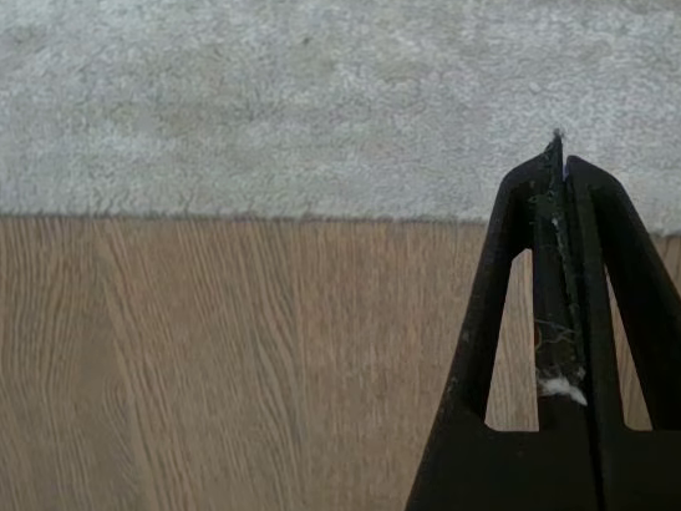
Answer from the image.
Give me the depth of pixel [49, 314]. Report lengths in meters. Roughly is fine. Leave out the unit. 0.61
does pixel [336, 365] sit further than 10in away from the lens yes
